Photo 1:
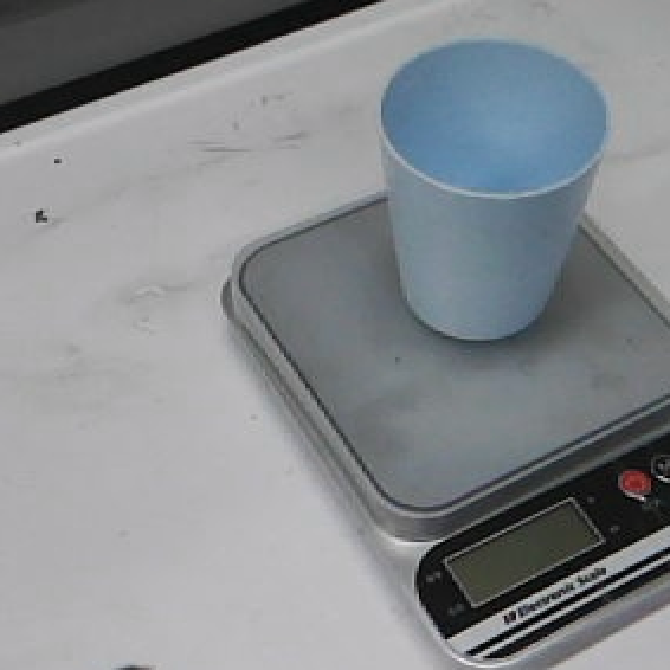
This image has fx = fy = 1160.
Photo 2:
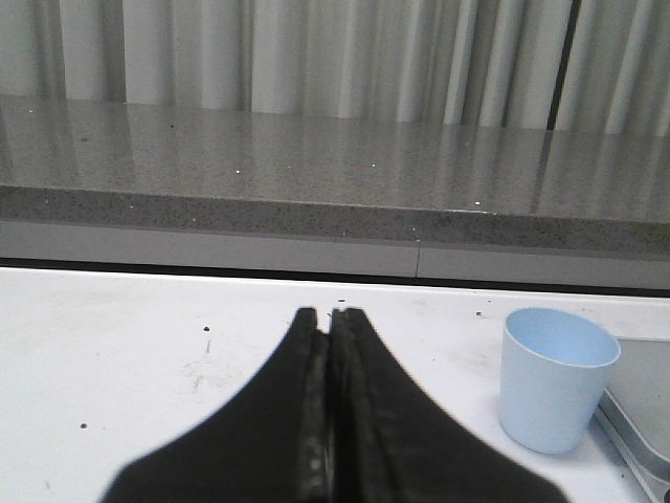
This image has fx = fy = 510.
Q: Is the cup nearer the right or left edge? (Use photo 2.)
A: Right
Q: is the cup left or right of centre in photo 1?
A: Right
